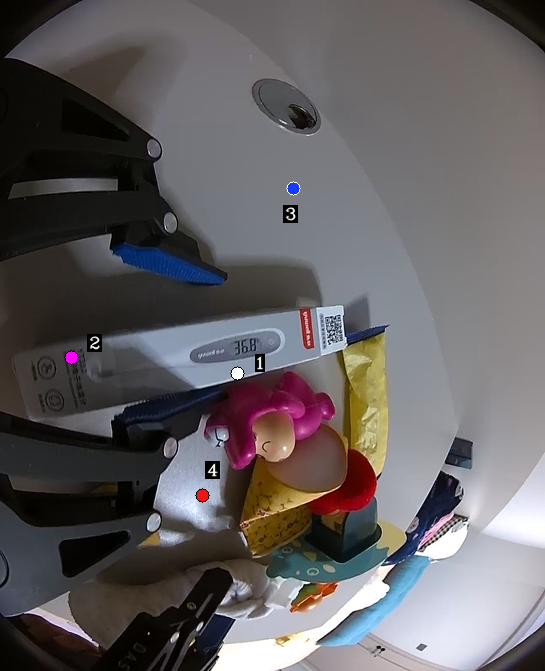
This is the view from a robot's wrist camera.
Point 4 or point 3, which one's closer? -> Point 4
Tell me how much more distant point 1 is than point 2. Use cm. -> About 3.8 cm
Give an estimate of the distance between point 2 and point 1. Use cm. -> About 6.6 cm
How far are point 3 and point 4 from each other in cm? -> About 19.7 cm
